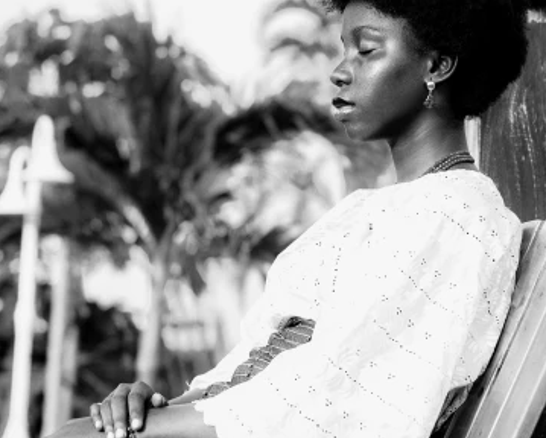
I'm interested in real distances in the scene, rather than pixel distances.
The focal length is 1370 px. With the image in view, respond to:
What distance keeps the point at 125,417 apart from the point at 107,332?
980cm

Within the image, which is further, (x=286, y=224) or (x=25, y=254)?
(x=286, y=224)

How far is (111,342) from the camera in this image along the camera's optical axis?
466 inches

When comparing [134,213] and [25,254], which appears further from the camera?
[134,213]

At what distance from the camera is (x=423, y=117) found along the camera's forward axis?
8.40 feet

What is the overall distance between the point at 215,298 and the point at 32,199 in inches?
185

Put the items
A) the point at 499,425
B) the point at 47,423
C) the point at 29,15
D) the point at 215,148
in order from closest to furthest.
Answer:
the point at 499,425 < the point at 47,423 < the point at 215,148 < the point at 29,15

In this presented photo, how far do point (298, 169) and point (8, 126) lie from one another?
136 inches

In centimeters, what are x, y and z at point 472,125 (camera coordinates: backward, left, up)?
(-309, -45, 21)

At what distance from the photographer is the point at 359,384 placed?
216cm

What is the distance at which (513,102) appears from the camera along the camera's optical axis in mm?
2993

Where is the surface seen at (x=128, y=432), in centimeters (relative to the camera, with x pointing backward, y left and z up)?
(-222, 24, -35)

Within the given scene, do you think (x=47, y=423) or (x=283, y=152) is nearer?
(x=47, y=423)

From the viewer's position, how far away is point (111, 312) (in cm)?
1202

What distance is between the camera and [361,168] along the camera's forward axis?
35.8ft

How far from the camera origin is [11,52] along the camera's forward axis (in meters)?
13.6

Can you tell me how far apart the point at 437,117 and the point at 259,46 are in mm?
11341

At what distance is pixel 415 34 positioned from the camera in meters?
2.54

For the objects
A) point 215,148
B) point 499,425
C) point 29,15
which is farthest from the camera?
point 29,15

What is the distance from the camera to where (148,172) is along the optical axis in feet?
33.3

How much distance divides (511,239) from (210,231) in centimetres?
809

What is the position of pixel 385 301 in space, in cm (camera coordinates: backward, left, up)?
(-218, -18, -13)

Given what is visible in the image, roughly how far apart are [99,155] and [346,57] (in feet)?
25.3
